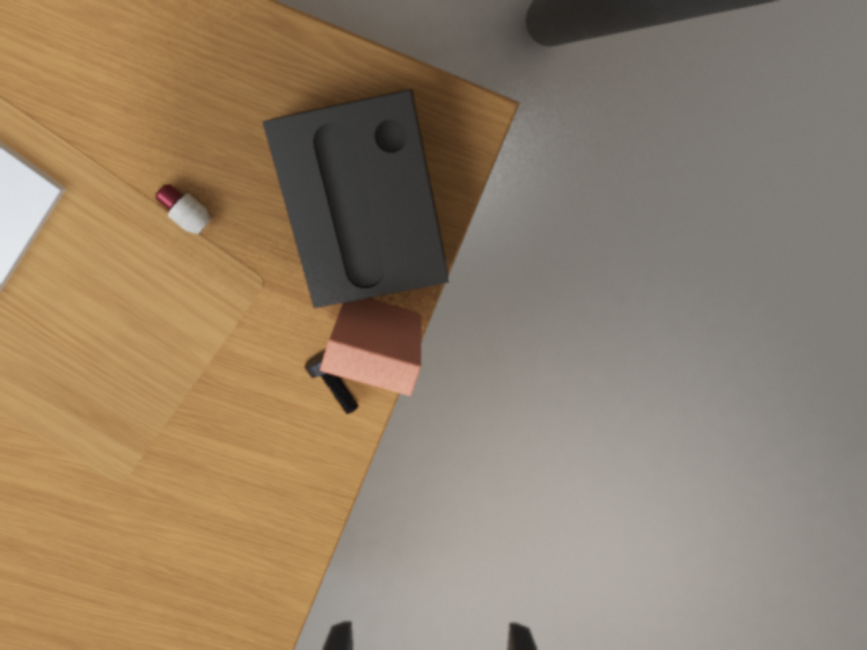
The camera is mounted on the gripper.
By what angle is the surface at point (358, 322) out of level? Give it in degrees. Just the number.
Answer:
90
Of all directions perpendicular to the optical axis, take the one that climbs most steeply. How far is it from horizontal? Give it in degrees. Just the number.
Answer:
20
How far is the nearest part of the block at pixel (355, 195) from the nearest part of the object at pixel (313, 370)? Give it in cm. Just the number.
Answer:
4.2
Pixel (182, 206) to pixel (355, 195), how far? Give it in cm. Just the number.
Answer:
11.4
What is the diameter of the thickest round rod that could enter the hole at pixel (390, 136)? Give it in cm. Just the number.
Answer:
1.9
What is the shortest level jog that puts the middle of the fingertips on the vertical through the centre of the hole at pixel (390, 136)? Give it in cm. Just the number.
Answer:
6.9
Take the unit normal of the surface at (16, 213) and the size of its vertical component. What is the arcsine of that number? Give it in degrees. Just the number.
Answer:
90
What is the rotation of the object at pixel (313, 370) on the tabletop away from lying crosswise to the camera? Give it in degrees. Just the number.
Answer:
61
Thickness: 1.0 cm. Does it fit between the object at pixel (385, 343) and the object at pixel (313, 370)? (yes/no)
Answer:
Yes.
